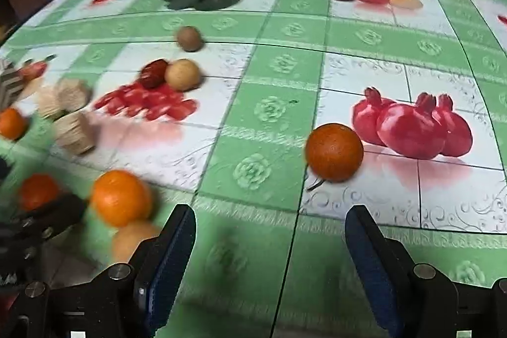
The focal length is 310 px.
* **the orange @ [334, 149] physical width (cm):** 3
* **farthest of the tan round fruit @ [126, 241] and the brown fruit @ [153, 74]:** brown fruit
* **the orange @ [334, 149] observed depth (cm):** 15
